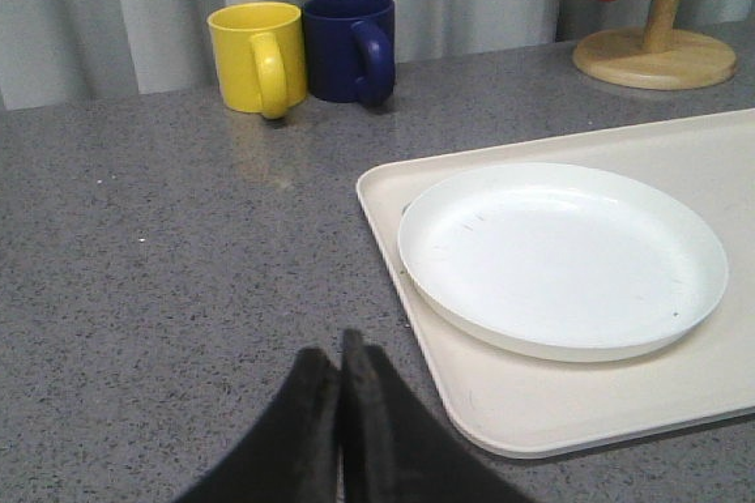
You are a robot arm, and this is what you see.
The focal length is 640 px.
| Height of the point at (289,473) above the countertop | 184 mm |
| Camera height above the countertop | 249 mm |
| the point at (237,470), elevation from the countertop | 184 mm |
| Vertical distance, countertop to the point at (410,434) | 178 mm |
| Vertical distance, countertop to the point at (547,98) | 0 mm |
